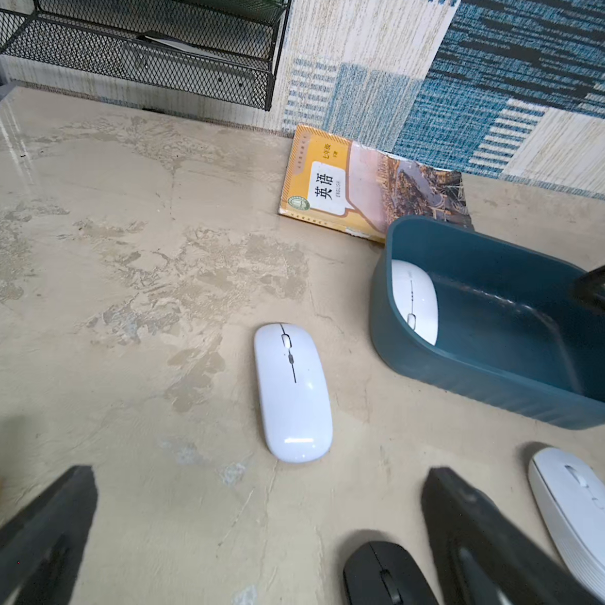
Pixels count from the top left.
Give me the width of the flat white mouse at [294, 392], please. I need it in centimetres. about 6 cm
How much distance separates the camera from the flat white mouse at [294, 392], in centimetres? about 27 cm
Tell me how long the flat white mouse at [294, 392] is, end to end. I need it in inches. about 4 in
